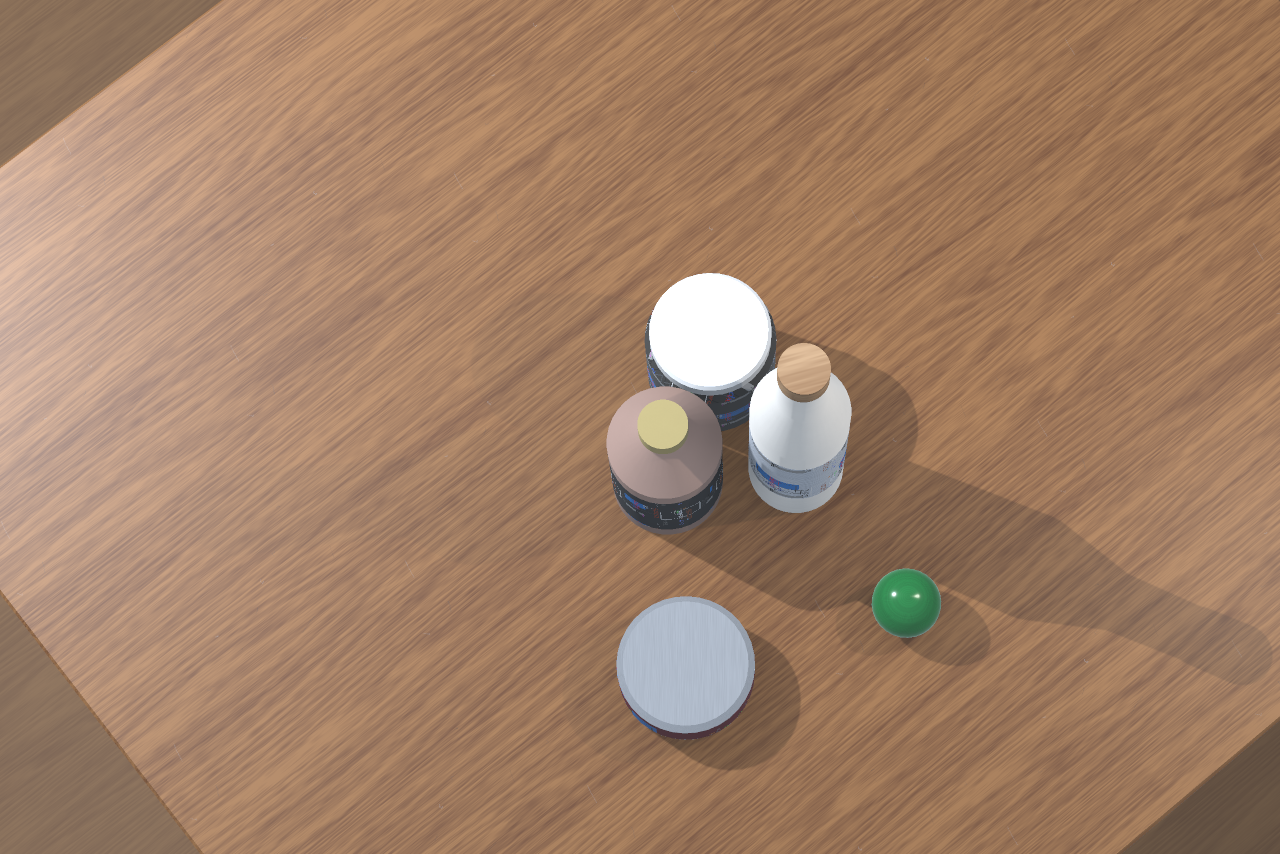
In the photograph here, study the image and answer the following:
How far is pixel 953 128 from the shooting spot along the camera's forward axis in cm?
194.1

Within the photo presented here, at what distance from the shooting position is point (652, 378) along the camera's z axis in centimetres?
185.0

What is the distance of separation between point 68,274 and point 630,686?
46.1 cm

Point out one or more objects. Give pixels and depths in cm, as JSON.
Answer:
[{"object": "can", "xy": [686, 667], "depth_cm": 182.2}, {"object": "ball", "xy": [906, 603], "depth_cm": 182.0}]

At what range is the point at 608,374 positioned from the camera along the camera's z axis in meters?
1.906

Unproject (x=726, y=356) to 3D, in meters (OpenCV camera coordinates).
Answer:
(0.052, -0.043, 1.807)

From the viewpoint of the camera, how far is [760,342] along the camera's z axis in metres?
1.808

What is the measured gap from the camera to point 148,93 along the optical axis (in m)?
1.964

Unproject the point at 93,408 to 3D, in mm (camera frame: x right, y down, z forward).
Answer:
(-351, -12, 1911)

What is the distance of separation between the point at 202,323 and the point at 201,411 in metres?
0.059

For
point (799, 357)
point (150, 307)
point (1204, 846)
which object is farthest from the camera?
point (1204, 846)

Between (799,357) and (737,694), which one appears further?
(737,694)

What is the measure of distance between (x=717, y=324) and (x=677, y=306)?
27 mm

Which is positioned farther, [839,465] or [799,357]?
[839,465]

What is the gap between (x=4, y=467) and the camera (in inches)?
74.91

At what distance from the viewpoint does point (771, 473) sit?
5.899 feet

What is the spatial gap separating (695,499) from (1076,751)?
28.4 cm

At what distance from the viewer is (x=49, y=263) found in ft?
6.352
